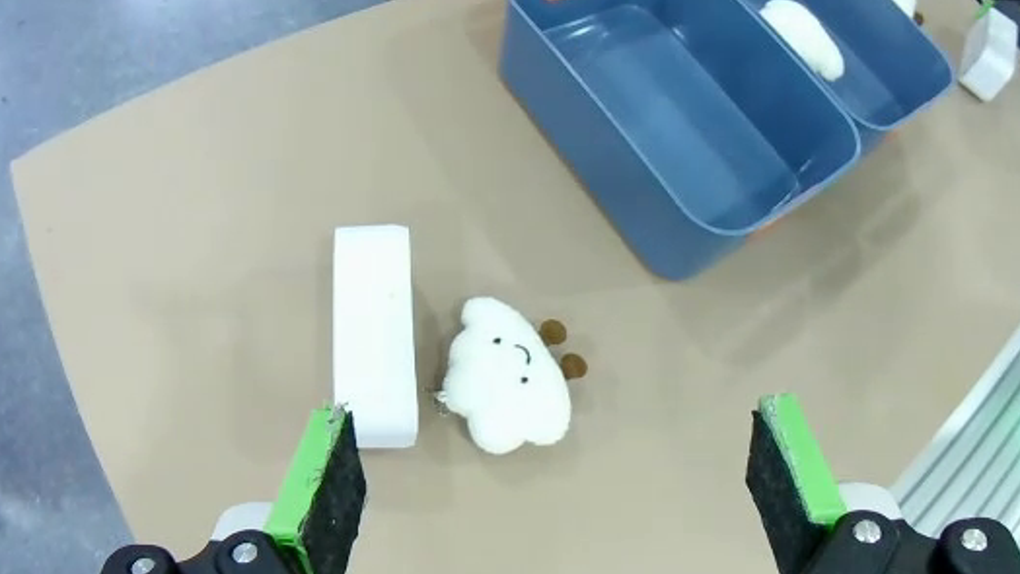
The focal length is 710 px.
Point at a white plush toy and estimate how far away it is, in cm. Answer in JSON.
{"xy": [505, 382], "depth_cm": 43.6}
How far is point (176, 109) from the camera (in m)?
0.52
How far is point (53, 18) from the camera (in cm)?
154.3
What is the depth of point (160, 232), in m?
0.47
